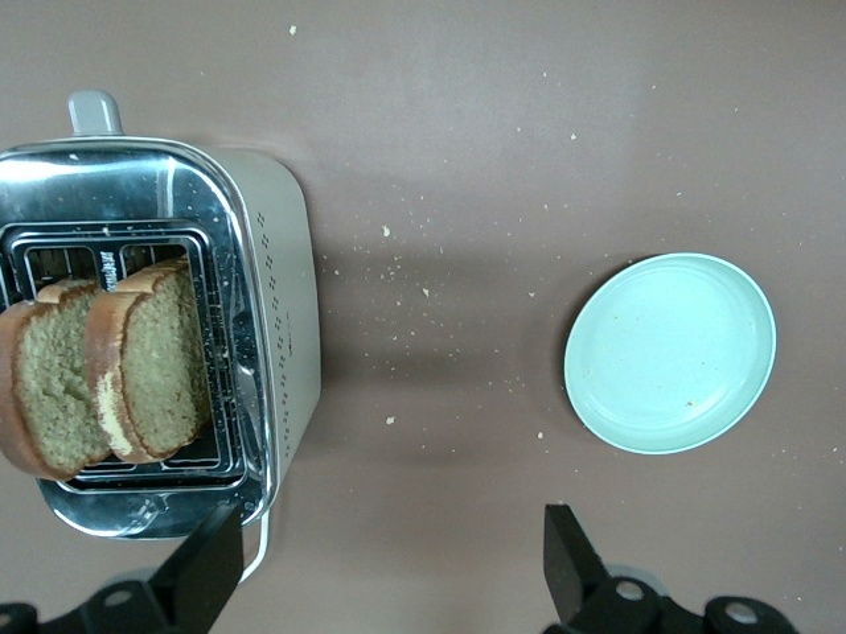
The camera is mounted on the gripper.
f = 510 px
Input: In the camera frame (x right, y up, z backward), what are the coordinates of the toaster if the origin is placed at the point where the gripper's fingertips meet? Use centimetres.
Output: -16.2, 12.5, -10.4
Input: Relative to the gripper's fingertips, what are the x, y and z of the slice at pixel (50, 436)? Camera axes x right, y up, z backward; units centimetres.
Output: -18.9, 0.2, -10.5
